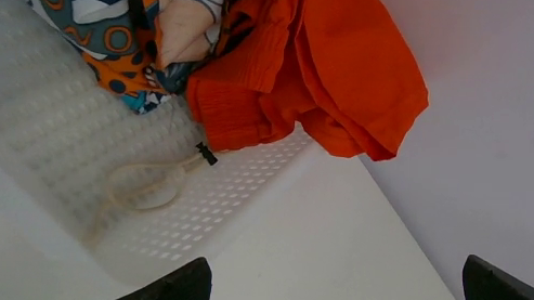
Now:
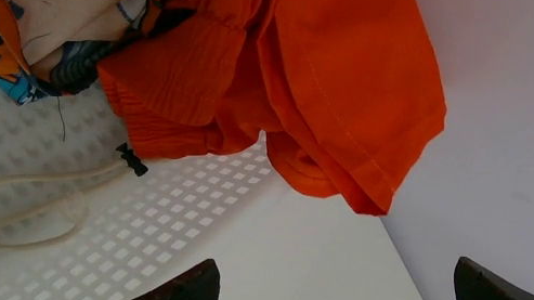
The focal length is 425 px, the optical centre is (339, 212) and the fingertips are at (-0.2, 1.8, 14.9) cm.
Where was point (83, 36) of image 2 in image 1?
[183, 57]
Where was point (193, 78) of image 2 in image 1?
[260, 60]
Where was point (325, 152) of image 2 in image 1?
[346, 116]
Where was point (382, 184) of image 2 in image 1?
[390, 136]
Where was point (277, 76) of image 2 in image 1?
[307, 66]
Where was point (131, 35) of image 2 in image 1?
[209, 57]
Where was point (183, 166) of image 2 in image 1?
[242, 154]
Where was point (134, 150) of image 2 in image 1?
[208, 145]
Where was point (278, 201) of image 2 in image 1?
[312, 166]
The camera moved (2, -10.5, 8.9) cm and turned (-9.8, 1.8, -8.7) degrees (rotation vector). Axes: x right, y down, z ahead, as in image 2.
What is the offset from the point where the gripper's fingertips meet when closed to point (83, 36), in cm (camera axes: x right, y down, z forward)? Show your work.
Same point in image 1: (183, 57)
Lens distortion: small
Corrected for the turn = (183, 57) rotated by (9.8, -1.8, 8.7) degrees = (187, -60)
Disparity in x = 187 - 83 = 104 px
Pixels from centre = 187 - 339 = -152 px
Depth = (focal length * move right - pixels from centre * move ahead) / disparity = (425 * 2 - (-152) * 8.9) / 104 = (850 - (-1352.8)) / 104 = 2202.8 / 104 = 21.2 cm
Right of the camera ~ -12.9 cm
Down from the camera ~ -8.9 cm
Offset = (right, down, depth) - fingertips = (-12.9, -8.9, 21.2) - (-0.2, 1.8, 14.9) = (-12.7, -10.7, 6.3) cm
Between the fingers? no
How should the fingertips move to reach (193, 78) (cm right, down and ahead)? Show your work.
Same point in image 1: (260, 60)
Lens distortion: small
Corrected for the turn = (260, 60) rotated by (9.8, -1.8, 8.7) degrees = (271, -42)
Disparity in y = -42 - 78 = -120 px
Pixels from centre = -42 - 212 = -254 px
Depth = (focal length * move down - pixels from centre * move ahead) / disparity = (425 * (-10.5) - (-254) * 8.9) / (-120) = (-4462.5 - (-2260.6)) / (-120) = -2201.9 / (-120) = 18.3 cm
Right of the camera = (x - centre x) * depth / focal length = (193 - 339) * 18.3 / 425 = -6.3 cm
Down from the camera = (y - centre y) * depth / focal length = (78 - 212) * 18.3 / 425 = -5.8 cm
Offset = (right, down, depth) - fingertips = (-6.3, -5.8, 18.3) - (-0.2, 1.8, 14.9) = (-6.1, -7.6, 3.4) cm
Between the fingers? no
